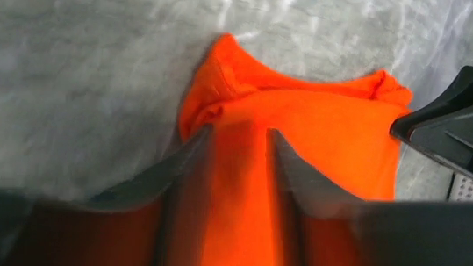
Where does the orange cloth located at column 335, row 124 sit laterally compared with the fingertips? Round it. The left-right offset of the orange cloth located at column 335, row 124 with respect to the end effector is 0.06m right.
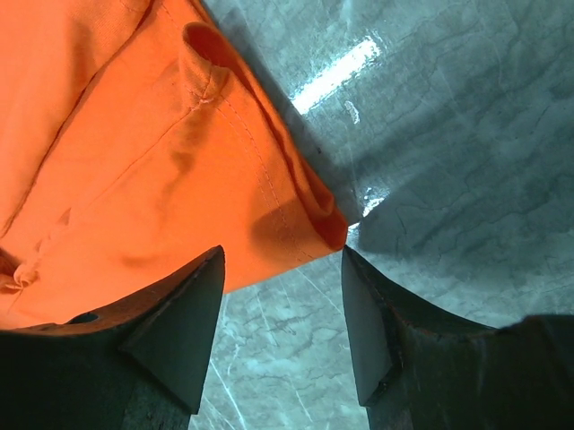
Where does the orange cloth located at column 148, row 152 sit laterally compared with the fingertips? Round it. The left-right offset of the orange cloth located at column 148, row 152 with respect to the end effector is 0.06m left.
